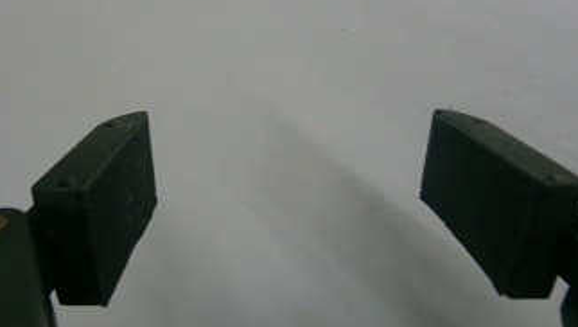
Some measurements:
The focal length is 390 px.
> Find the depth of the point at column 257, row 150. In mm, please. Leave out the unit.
154
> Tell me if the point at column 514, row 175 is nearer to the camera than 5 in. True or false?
true
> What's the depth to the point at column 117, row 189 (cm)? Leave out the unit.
7.9
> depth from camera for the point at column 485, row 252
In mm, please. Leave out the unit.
86
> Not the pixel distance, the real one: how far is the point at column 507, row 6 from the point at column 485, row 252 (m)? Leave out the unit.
0.117
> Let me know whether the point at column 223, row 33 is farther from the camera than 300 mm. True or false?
false
